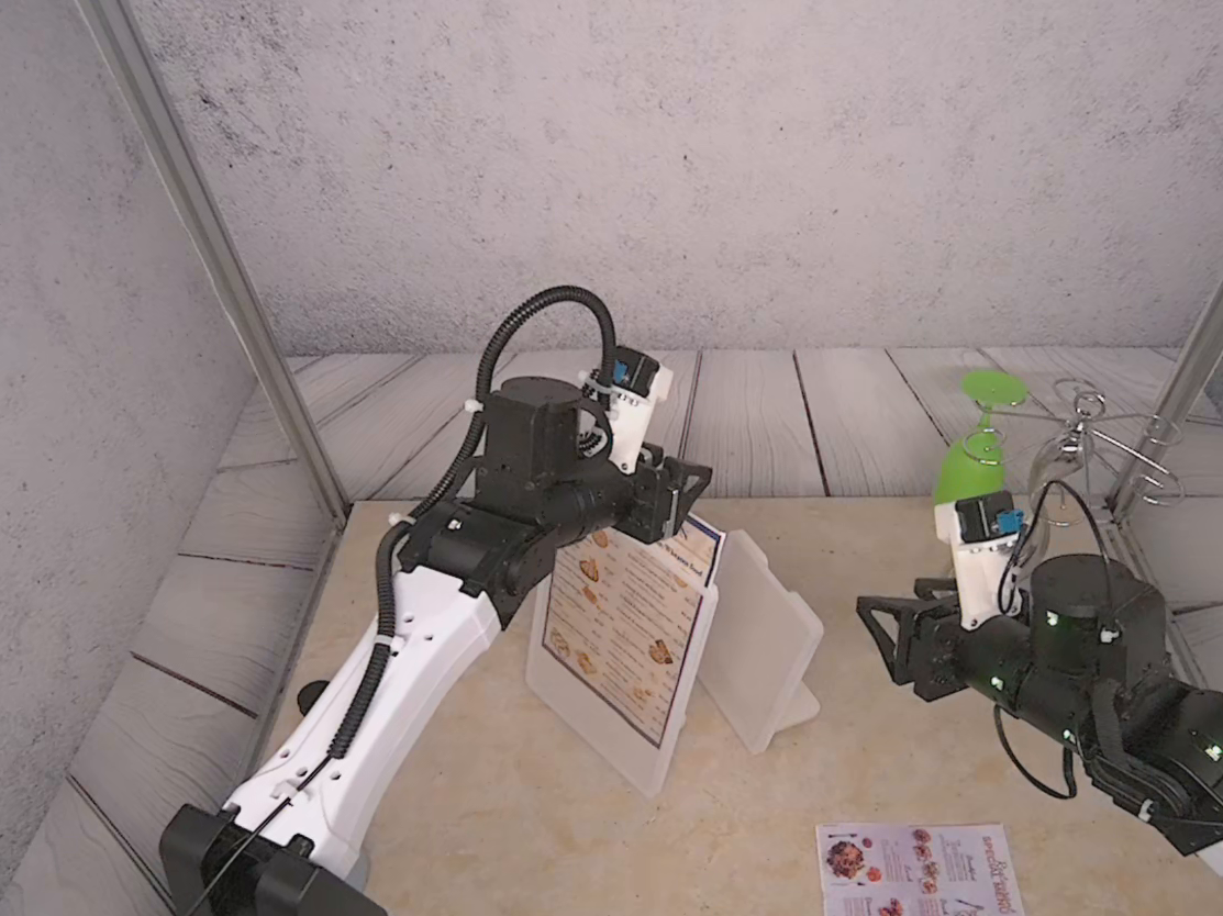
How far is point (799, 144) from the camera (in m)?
0.89
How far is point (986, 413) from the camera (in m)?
0.98
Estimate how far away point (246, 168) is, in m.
0.90
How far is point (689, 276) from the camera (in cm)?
100.5
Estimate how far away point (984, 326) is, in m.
1.06
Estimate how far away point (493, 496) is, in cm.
57.5
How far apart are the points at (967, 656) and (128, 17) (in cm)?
94.9
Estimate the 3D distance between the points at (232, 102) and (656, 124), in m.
0.43
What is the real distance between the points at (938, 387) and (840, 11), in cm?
47.9
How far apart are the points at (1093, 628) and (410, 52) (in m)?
0.82
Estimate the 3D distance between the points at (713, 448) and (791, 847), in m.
0.56
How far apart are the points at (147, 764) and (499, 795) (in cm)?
35.4
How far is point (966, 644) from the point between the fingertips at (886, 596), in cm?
10.9
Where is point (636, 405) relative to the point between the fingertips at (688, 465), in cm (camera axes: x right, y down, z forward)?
-4.1, -3.5, -9.7
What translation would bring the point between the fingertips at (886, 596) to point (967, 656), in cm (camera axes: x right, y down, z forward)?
3.2, 3.7, -10.0
